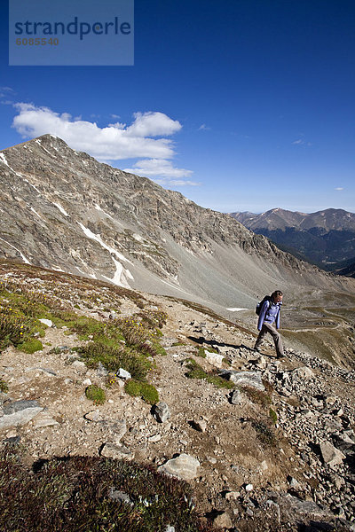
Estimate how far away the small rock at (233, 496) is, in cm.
571.5
